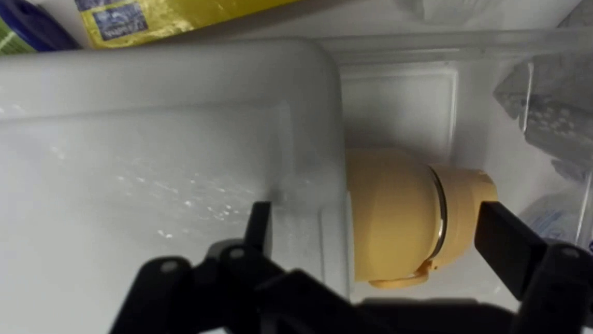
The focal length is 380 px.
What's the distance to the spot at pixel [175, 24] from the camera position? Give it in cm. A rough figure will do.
21
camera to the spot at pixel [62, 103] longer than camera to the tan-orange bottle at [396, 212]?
no
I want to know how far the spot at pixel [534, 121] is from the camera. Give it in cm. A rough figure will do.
27
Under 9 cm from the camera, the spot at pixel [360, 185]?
no
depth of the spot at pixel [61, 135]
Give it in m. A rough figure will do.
0.14
